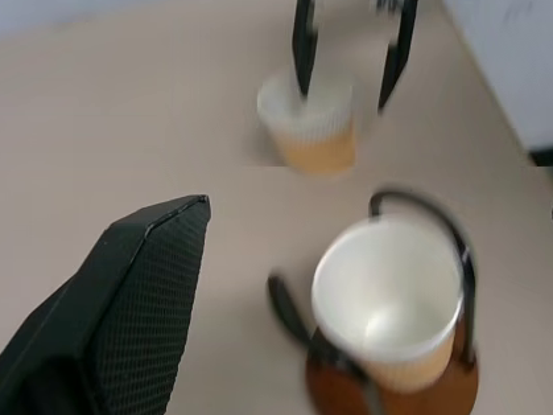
* **which farther the spot at pixel 316,77 or the spot at pixel 90,410:** The spot at pixel 316,77
* **depth at the spot at pixel 176,292:** 0.088 meters
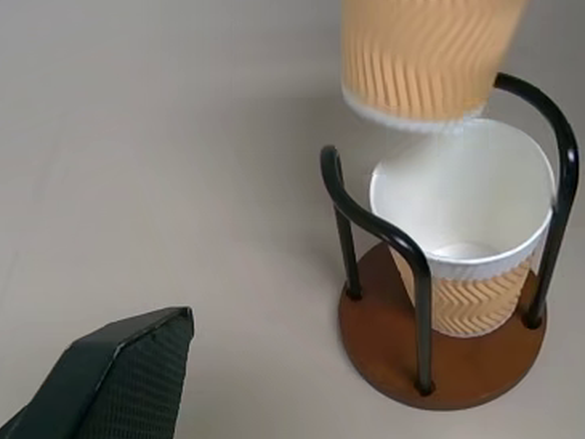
* **which farther the spot at pixel 127,346 or the spot at pixel 338,396:** The spot at pixel 338,396
* **depth at the spot at pixel 414,162:** 0.276 meters
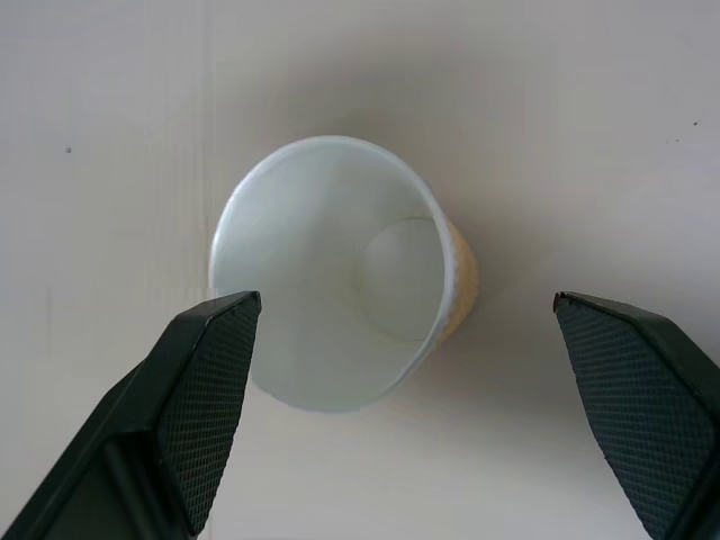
* **which farther the spot at pixel 147,91 or the spot at pixel 284,208:** The spot at pixel 147,91
* **depth at the spot at pixel 324,188:** 0.149 meters
